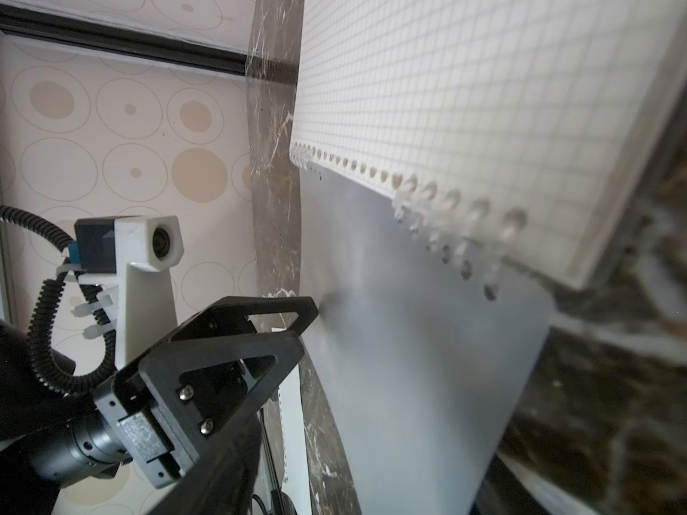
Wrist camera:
Prompt: Compute the depth of the spot at (x=253, y=480) in camera coordinates.
Response: 88 mm

Prompt: Give me the depth of the spot at (x=189, y=390).
Response: 156 mm

Prompt: quick q: the spot at (x=278, y=96) farther from cam than the spot at (x=154, y=77)?
Response: no

Prompt: Estimate the distance from the camera to the spot at (x=54, y=122).
Response: 518 mm

Prompt: Any idea how far the spot at (x=522, y=429) is from the spot at (x=253, y=480)?
Response: 77 mm

